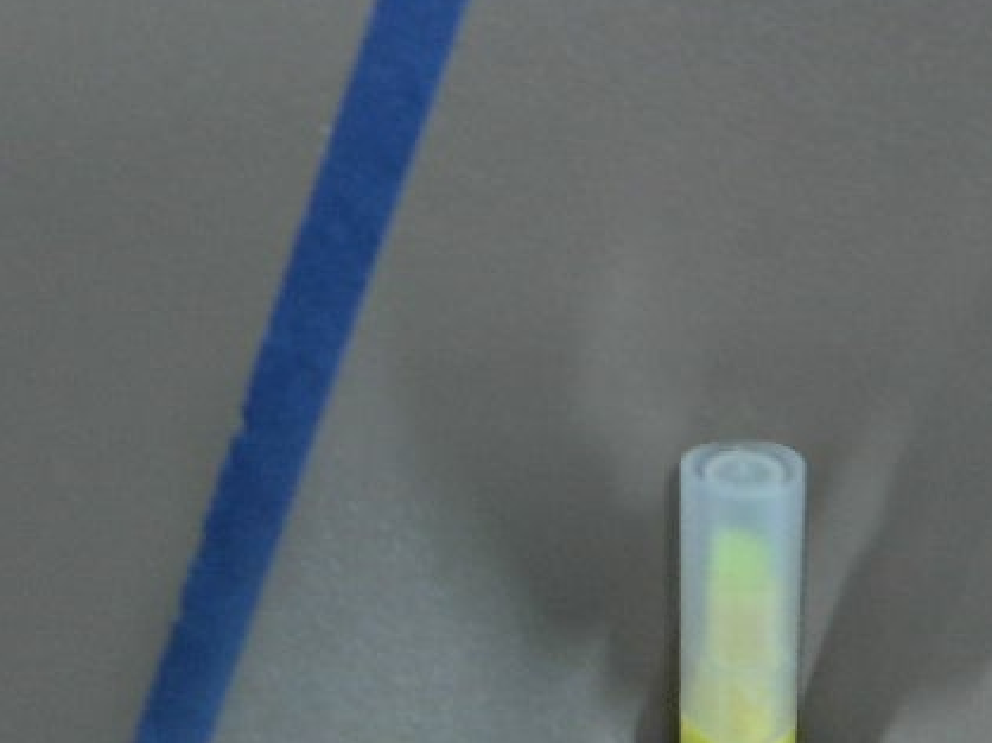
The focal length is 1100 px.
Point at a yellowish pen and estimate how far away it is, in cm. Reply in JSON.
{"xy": [746, 485], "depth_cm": 14.1}
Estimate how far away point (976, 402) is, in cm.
14.4
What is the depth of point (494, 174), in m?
0.136
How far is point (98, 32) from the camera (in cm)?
13.1
